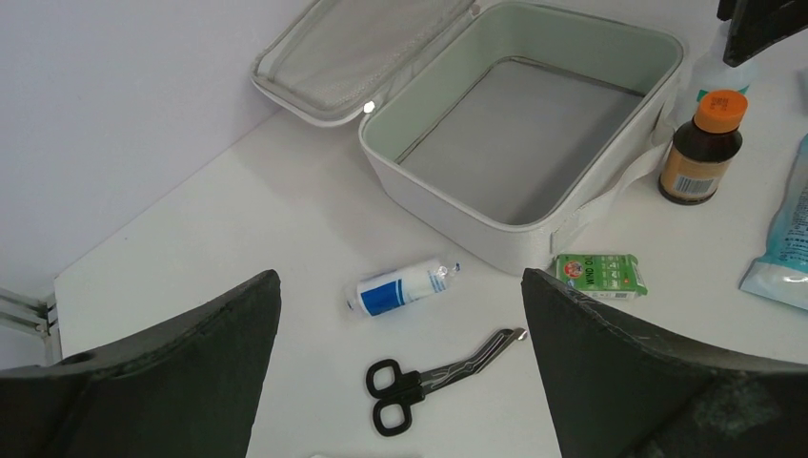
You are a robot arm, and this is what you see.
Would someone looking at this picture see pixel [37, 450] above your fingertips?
no
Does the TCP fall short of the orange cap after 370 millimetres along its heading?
no
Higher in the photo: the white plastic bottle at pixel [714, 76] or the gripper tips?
the white plastic bottle at pixel [714, 76]
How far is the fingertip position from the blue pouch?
roughly 318 millimetres
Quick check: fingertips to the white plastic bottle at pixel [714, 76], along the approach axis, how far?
roughly 233 millimetres
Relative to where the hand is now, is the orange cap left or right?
right
